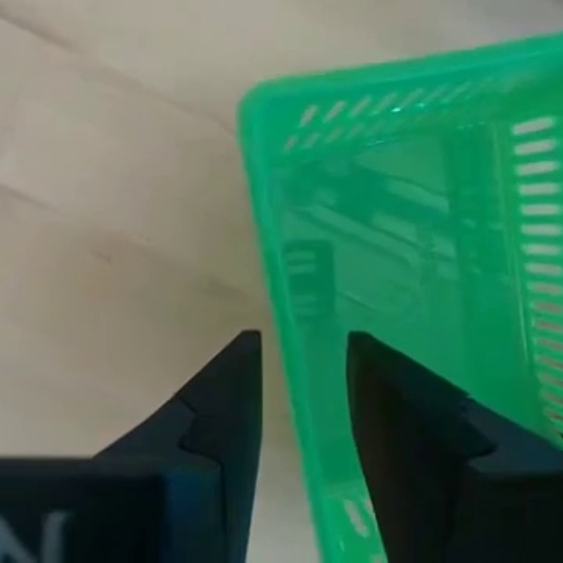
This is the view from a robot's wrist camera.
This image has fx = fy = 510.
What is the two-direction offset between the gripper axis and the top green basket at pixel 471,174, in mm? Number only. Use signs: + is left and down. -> [-70, -27]
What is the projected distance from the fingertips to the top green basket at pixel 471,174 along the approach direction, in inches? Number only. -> 3.4
